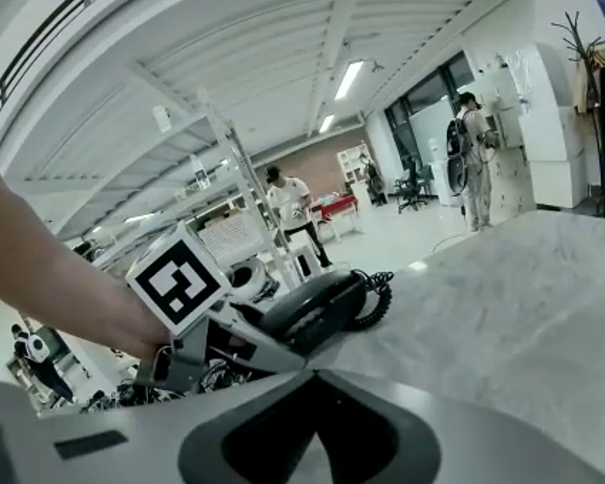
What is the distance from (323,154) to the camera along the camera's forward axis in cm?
491.3

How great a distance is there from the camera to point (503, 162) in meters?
1.908

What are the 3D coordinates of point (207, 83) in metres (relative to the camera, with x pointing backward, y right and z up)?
(-2.111, -1.113, 1.829)

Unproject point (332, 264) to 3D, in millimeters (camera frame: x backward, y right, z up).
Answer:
(-3134, 440, -326)

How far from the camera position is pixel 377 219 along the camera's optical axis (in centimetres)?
427.5

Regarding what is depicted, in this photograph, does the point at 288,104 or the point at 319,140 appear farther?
the point at 319,140

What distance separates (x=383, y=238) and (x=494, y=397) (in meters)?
3.341

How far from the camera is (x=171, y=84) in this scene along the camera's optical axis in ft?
6.001

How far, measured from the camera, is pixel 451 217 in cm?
285.2

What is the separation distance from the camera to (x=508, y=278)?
213 millimetres

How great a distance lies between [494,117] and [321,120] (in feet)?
11.323

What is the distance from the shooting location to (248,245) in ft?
4.292

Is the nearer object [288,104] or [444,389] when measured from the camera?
[444,389]

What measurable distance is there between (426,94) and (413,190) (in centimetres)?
205.1

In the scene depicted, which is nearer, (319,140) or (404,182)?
(404,182)

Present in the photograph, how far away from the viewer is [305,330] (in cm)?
22.0

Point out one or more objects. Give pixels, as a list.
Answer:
- coiled cord [379,292]

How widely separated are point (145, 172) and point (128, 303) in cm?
172.6
